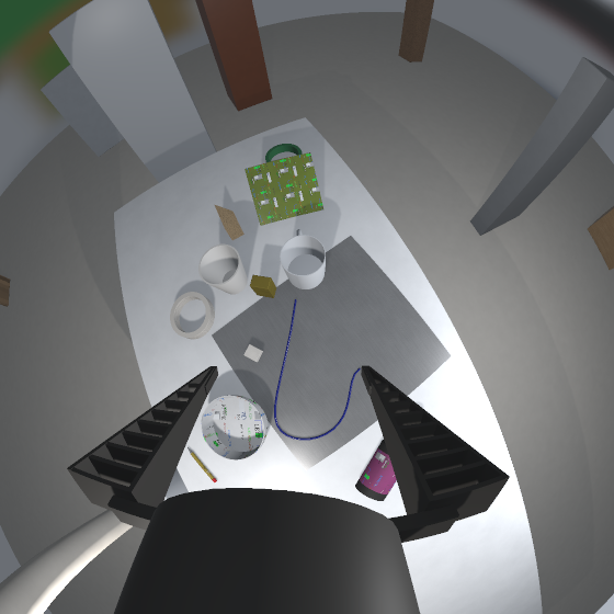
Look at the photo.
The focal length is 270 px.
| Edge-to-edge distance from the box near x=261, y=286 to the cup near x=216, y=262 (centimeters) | 2 cm |
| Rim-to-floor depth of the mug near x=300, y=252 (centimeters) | 7 cm |
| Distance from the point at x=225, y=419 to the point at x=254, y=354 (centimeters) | 14 cm |
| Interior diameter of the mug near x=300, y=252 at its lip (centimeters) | 8 cm |
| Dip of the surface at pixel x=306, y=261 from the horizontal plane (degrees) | 0° |
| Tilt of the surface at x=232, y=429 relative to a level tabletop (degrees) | 0° |
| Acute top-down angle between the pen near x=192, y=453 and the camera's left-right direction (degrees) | 47° |
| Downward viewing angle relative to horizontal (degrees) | 75° |
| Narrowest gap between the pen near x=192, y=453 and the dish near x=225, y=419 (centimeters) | 6 cm |
